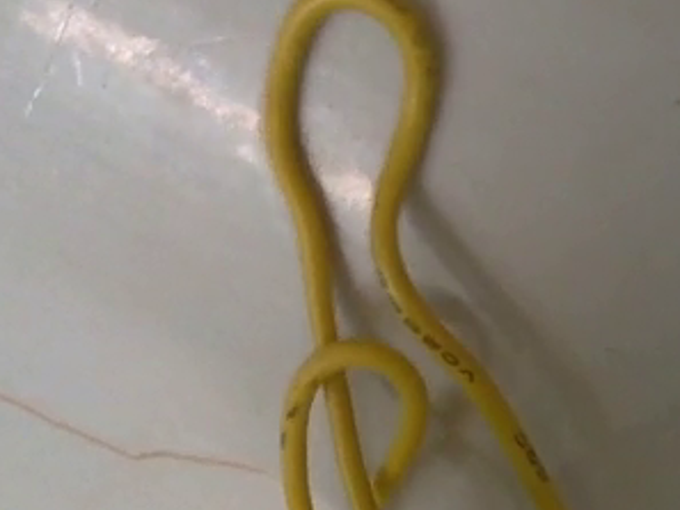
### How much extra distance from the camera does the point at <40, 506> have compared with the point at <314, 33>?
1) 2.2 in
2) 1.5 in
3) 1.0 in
2

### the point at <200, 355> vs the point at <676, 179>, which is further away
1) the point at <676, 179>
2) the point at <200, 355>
2

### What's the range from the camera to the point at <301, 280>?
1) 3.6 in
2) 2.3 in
1

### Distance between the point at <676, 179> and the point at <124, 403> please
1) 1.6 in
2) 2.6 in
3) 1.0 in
2

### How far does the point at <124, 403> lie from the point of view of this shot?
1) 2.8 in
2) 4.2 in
2

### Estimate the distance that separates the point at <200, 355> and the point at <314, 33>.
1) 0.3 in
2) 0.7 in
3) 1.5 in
3

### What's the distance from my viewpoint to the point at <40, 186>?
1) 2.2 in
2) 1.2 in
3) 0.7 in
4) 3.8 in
4

